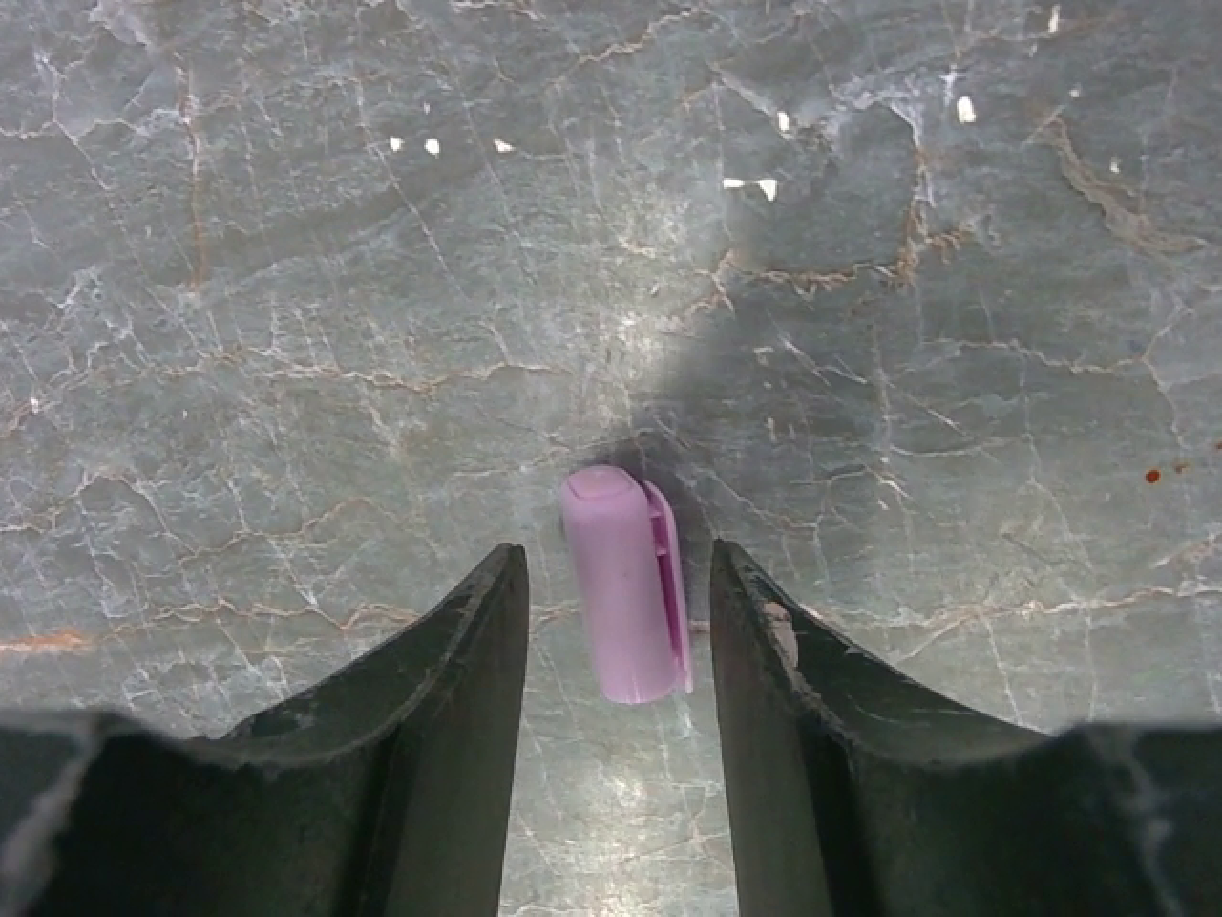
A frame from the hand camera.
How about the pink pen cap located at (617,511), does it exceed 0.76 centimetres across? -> Yes
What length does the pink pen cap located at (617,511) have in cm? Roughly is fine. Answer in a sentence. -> I make the pink pen cap located at (617,511) about 4 centimetres.
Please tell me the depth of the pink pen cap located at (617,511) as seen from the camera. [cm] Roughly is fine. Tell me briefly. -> Around 14 centimetres.
